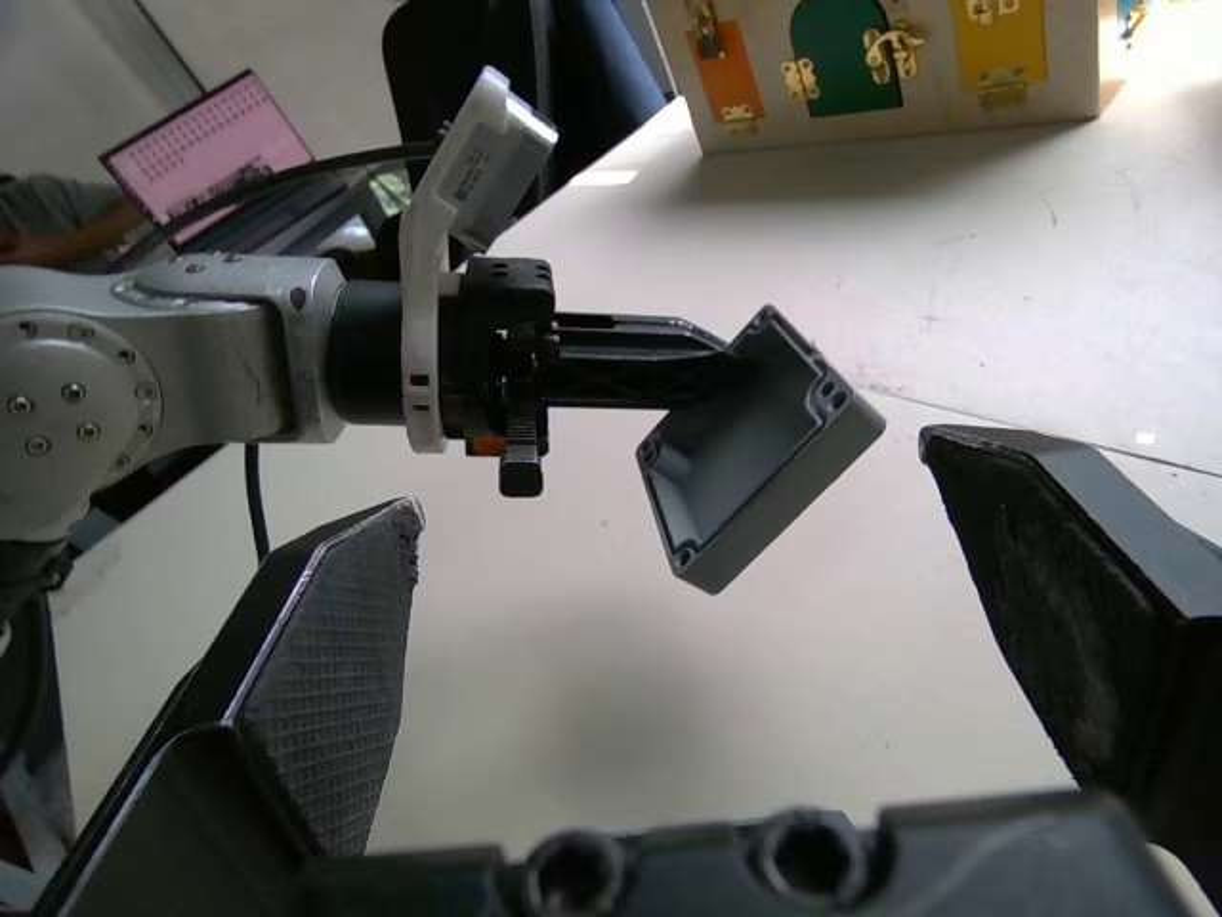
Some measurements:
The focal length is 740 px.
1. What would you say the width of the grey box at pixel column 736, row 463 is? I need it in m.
0.067 meters.
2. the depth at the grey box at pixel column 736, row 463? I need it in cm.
21.2 centimeters.
